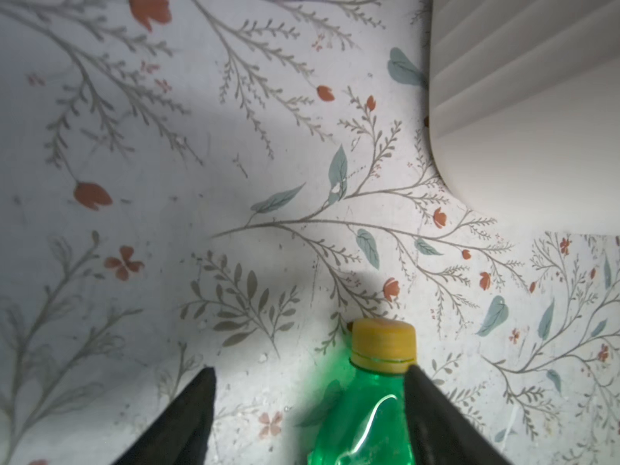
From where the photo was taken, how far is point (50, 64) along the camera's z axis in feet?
0.307

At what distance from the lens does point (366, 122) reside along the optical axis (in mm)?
143

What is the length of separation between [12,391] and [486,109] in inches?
8.15

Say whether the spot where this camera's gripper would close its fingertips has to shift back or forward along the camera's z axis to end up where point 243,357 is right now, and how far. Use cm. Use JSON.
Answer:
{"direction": "forward", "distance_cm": 2.4}

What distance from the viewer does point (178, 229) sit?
109 millimetres

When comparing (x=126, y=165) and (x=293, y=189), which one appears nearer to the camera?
(x=126, y=165)

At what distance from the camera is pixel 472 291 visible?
17.2 centimetres

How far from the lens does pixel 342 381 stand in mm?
137

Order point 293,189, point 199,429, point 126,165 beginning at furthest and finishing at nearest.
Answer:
point 293,189 → point 126,165 → point 199,429

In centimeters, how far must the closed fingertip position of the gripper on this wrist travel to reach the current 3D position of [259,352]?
3.5

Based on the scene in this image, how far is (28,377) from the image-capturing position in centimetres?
9.1

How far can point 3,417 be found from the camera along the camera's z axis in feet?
0.290

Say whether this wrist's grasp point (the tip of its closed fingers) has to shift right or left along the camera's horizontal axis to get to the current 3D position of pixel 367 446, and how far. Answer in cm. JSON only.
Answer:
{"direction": "right", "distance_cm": 2.5}

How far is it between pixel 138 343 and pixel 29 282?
4.1 cm

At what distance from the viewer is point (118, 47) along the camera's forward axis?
0.101m

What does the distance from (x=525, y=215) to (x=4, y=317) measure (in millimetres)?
222

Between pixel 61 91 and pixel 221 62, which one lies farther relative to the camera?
pixel 221 62

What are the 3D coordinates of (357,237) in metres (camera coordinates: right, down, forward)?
(0.026, 0.003, 0.140)

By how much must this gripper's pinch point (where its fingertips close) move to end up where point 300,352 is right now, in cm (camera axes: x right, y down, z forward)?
(-0.4, 0.4, 3.4)

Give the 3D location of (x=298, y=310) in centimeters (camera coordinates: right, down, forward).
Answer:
(-0.6, 3.6, 12.8)

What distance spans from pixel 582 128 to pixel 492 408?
0.174 metres

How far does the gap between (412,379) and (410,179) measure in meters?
0.103

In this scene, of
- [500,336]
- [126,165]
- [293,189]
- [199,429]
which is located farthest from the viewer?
[500,336]

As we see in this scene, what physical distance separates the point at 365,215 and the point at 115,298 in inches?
4.64

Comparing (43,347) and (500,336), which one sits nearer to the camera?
(43,347)

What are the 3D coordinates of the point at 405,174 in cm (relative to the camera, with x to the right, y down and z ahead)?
(5.5, -3.1, 15.3)

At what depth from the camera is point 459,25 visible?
0.128 metres
